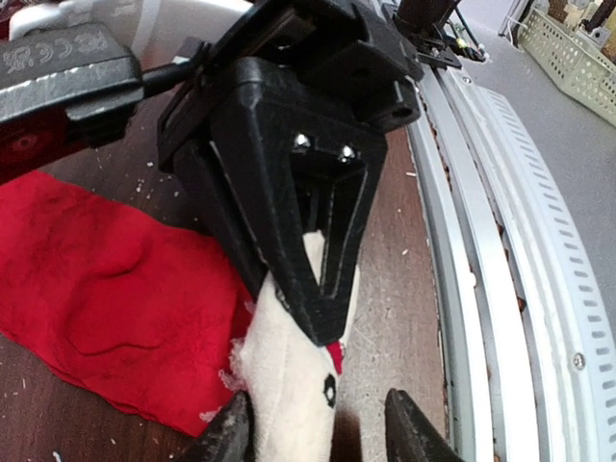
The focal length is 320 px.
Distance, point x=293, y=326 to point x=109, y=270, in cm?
8.3 centimetres

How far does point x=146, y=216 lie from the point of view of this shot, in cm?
13.3 centimetres

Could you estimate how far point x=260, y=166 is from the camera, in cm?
7.9 centimetres

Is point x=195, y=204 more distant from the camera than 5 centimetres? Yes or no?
yes

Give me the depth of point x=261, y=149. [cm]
7.8 centimetres

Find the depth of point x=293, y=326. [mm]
93 millimetres

